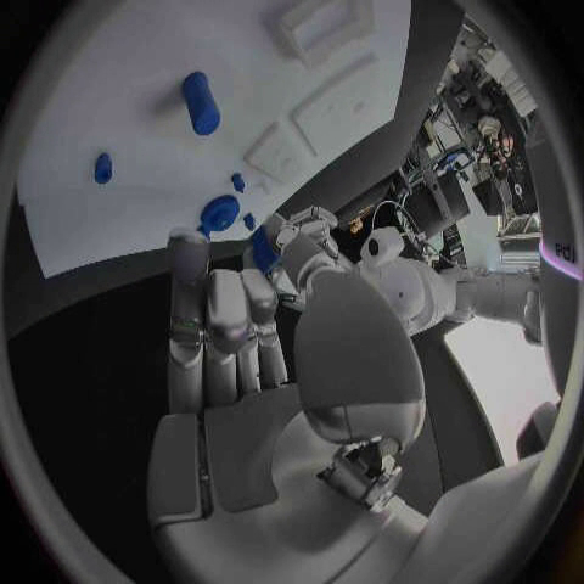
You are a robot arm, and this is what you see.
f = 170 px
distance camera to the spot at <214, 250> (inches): 13.7
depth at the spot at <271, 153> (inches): 6.8
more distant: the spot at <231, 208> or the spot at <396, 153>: spot at <396, 153>
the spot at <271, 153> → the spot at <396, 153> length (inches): 16.7
